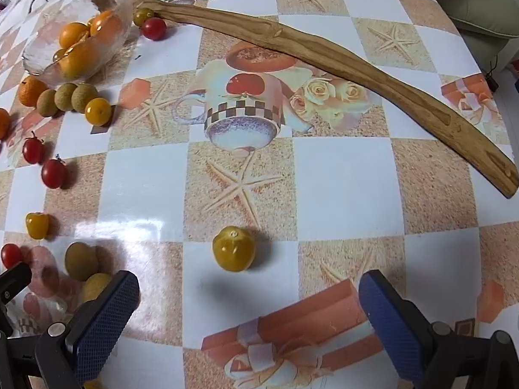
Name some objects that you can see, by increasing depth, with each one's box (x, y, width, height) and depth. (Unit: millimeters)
- yellow cherry tomato: [212, 226, 44, 46], 127 mm
- yellow cherry tomato: [25, 212, 24, 28], 150 mm
- red cherry tomato: [41, 157, 26, 32], 156 mm
- yellow cherry tomato: [84, 97, 28, 29], 165 mm
- red cherry tomato: [22, 132, 23, 32], 167 mm
- red cherry tomato: [226, 73, 39, 23], 171 mm
- red cherry tomato: [141, 17, 25, 24], 184 mm
- yellow cherry tomato: [133, 8, 22, 20], 189 mm

